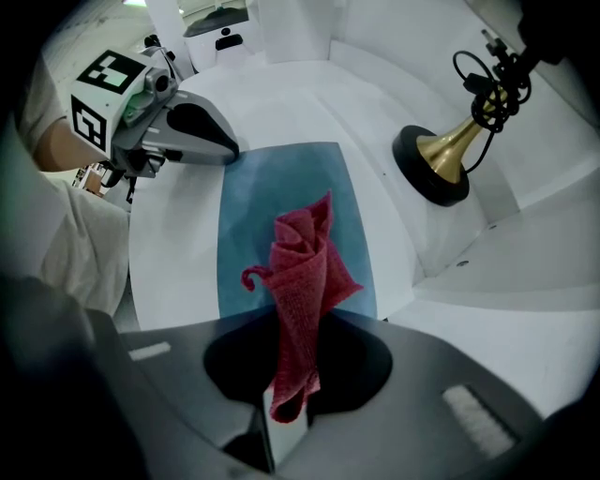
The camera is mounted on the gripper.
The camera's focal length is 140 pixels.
1. Locate a red cloth with one point. Write "not visible" for anything that's not in the picture.
(305, 273)
2. Estimate depth: the spot at pixel (398, 283). Answer in millimeters. Number only.
131
